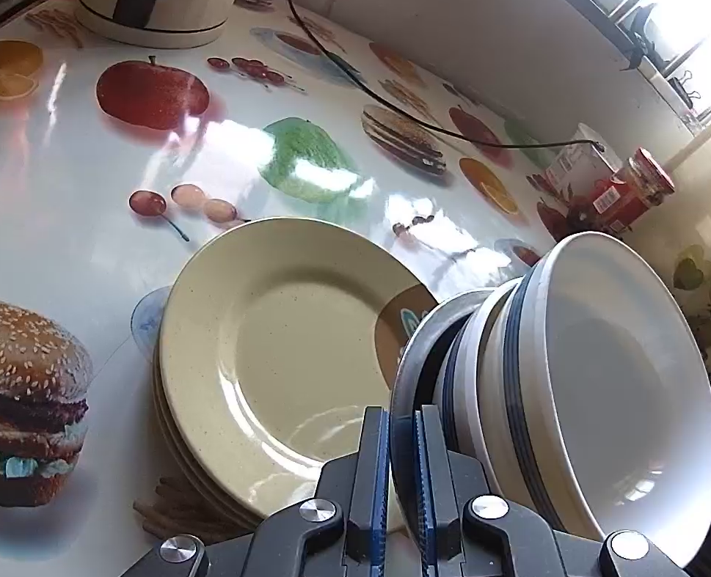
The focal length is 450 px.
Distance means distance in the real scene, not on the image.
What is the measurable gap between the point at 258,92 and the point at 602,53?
1.637 ft

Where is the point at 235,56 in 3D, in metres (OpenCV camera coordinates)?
(-0.106, -0.200, 0.343)

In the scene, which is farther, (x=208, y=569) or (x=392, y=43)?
(x=392, y=43)

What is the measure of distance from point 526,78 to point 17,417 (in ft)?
2.175

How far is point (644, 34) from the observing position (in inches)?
20.44

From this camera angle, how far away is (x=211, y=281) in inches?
7.06

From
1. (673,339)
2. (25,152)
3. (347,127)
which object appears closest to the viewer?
(673,339)

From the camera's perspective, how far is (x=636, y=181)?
0.421m

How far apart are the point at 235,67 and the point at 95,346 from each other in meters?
0.262

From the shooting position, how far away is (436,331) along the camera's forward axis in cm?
14.1

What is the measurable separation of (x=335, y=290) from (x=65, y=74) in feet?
0.786

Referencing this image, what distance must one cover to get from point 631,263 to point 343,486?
12.6 cm

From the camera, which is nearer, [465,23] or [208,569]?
[208,569]

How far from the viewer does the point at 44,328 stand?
0.521 ft

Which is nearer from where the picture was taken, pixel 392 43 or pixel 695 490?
pixel 695 490

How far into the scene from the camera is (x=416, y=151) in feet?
1.305

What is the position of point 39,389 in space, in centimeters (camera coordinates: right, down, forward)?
(-12.8, 3.8, 14.5)

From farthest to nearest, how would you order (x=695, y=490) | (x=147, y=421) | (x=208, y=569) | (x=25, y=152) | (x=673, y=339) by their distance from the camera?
(x=25, y=152) > (x=147, y=421) > (x=673, y=339) > (x=695, y=490) > (x=208, y=569)

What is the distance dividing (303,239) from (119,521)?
15.1 cm

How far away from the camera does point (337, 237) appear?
0.228m

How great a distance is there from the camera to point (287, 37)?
16.22 inches

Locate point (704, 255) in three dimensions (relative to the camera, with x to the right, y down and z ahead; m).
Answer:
(0.517, -0.055, 0.524)

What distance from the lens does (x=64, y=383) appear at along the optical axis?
153mm
